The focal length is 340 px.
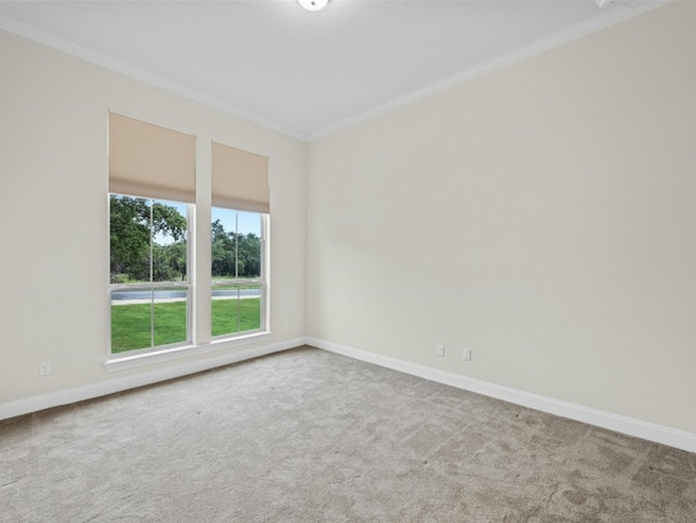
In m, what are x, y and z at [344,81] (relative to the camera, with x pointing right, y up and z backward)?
(-0.05, 1.88, -3.52)

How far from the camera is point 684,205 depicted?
2383 mm

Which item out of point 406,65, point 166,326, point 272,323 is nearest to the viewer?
point 406,65

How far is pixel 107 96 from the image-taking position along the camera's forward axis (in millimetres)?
3098

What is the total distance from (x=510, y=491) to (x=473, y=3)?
10.5 ft

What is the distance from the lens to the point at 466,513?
173 centimetres

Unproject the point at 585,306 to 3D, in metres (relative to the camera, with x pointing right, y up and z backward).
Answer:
(1.88, -0.36, -2.76)

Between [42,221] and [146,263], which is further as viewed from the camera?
[146,263]

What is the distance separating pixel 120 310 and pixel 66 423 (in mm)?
5634

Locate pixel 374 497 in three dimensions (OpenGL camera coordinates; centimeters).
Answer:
(14, -127, -182)

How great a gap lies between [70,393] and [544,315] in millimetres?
4203

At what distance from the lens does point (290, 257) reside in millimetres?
4880

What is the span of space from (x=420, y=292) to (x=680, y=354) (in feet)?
6.70

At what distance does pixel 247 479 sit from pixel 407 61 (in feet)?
11.7

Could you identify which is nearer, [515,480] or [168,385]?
[515,480]

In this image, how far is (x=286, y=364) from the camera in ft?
13.5

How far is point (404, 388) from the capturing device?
3394mm

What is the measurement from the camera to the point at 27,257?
2664mm

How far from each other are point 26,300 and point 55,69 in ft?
6.51

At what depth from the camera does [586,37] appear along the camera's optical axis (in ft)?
8.99

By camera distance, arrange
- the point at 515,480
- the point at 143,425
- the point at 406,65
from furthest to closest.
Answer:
the point at 406,65 → the point at 143,425 → the point at 515,480

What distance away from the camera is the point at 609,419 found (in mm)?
2628
